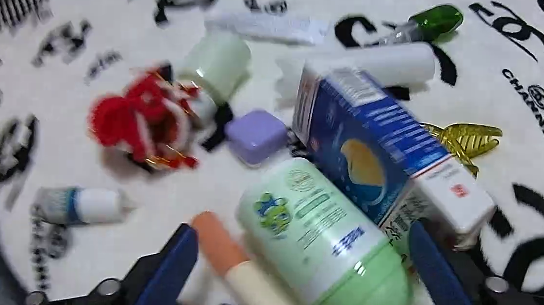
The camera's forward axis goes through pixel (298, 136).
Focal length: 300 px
[request] Give me the signed offset of the peach-and-cream tube from the camera along each of the axes x right, y down, z forward, in inches.
[reply] (-1.0, 2.5, 5.2)
[request] Assuming the axes x right, y down, z forward, what is the location of the yellow hair clip in inches relative to the camera?
[reply] (4.0, -0.1, 6.5)
[request] Give the position of the green bottle in the camera frame (x right, y down, z forward), in inches.
[reply] (0.4, 1.6, 4.3)
[request] Provide the 3D position vector of the pale green jar in the camera's frame, axes x right, y down, z forward, in inches.
[reply] (-2.3, -2.3, 7.9)
[request] What is the position of the dark green vial in inches, measured from the camera along the axes x right, y down, z forward?
[reply] (4.8, -4.5, 9.2)
[request] What is the position of the red knitted ornament in inches, measured from the camera along the axes x right, y down, z forward?
[reply] (-3.8, -0.7, 6.3)
